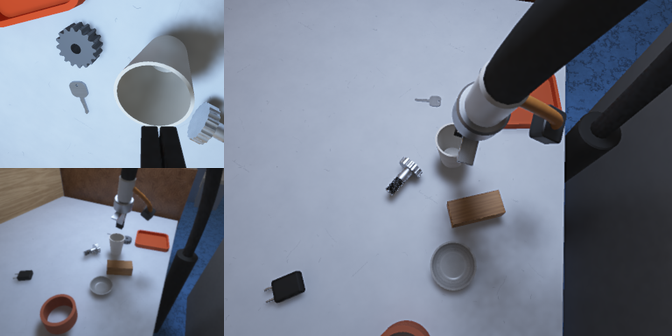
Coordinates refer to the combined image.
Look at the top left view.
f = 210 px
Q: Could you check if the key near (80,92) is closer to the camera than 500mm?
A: Yes.
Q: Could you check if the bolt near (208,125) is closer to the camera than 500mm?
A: Yes.
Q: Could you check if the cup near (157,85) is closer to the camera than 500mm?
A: Yes.
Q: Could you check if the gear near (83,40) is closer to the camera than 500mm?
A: Yes.
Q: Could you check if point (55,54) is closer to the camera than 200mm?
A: No.
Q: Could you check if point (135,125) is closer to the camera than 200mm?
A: No.
